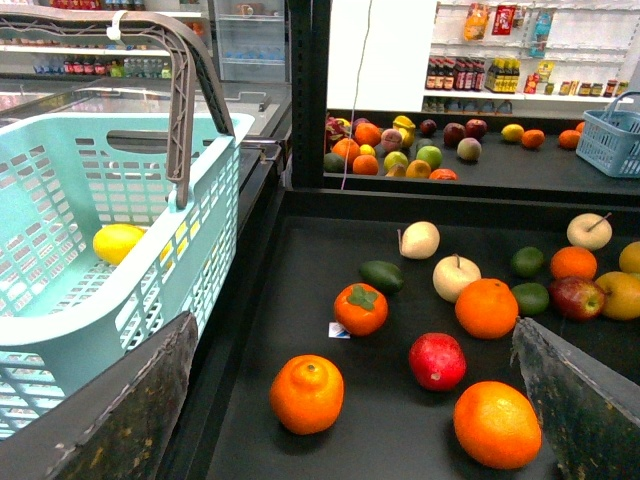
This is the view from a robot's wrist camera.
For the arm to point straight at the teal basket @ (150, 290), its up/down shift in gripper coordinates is 3.7 inches down.
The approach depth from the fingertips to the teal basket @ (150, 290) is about 5.6 inches.
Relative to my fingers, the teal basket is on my left.
